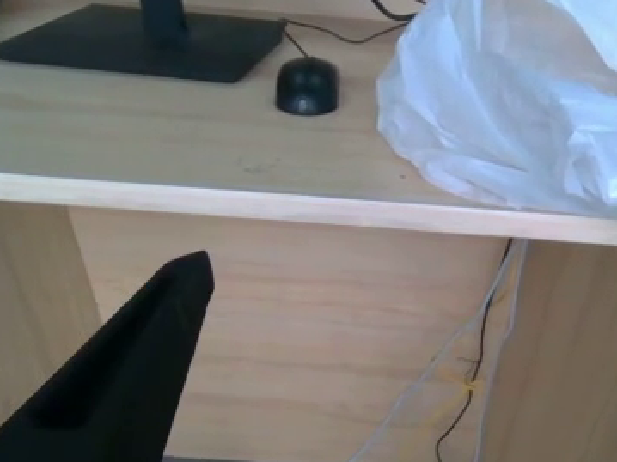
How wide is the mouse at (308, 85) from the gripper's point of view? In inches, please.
Somewhere near 1.9in.
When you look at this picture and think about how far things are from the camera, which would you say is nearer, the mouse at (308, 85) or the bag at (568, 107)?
That's the bag.
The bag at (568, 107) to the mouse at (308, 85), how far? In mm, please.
approx 255mm
